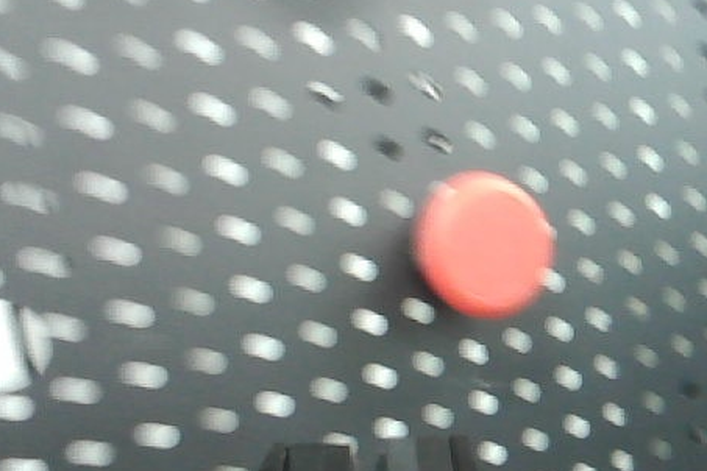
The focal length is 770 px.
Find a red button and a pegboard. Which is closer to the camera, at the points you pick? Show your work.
Red button: pixel (486, 244), depth ≈ 21.2 cm
Pegboard: pixel (696, 345), depth ≈ 26.8 cm
Depths: 21.2 < 26.8
Answer: red button
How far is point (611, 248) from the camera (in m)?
0.253
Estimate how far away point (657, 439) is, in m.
0.262
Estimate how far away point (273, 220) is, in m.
0.208
